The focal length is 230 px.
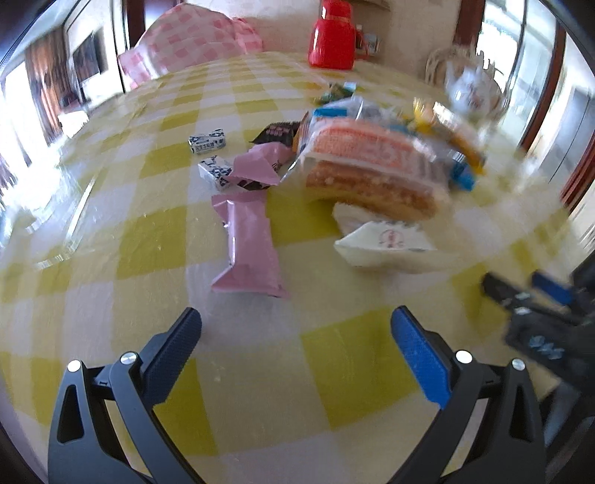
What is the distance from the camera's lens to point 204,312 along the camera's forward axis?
0.381 ft

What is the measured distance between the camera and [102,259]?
127mm

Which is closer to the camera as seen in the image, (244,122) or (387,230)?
(387,230)

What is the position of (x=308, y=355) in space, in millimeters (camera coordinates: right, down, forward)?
(6, 56, 108)

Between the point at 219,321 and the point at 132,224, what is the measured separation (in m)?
0.11

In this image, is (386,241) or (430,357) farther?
(386,241)

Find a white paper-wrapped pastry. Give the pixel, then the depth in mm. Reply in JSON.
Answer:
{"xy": [383, 242], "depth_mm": 108}

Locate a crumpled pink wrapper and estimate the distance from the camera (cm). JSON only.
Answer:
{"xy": [257, 168], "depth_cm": 15.1}

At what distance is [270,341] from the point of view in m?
0.11

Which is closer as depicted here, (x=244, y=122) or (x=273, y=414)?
(x=273, y=414)

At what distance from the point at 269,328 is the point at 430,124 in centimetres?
26.4

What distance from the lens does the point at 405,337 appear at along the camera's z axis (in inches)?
3.63

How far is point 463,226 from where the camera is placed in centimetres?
17.2

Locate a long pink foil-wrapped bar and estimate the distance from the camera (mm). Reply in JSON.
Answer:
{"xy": [247, 246], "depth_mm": 117}

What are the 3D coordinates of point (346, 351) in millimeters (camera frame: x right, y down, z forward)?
(26, 56, 109)

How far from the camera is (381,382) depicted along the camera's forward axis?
0.10 meters

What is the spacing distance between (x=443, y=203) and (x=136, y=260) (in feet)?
0.71

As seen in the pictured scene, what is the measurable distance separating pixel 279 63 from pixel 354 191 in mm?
636

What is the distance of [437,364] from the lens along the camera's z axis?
0.206ft

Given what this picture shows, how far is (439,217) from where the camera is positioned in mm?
174
